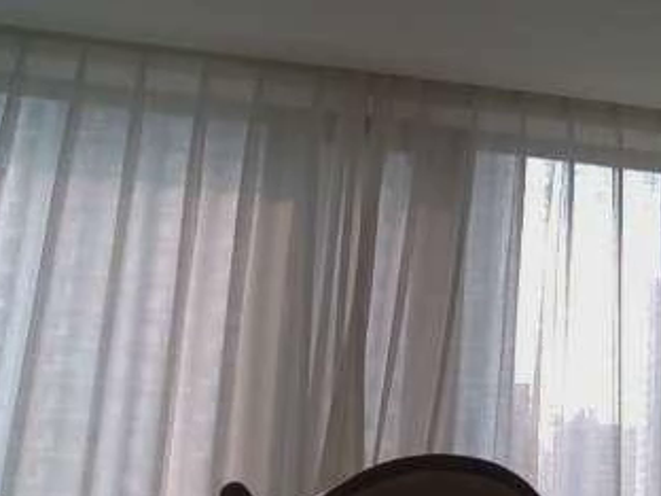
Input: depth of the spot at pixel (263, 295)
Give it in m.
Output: 2.75 m
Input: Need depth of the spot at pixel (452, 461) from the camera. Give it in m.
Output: 1.98 m
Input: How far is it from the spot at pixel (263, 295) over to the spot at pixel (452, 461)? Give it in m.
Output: 0.99 m
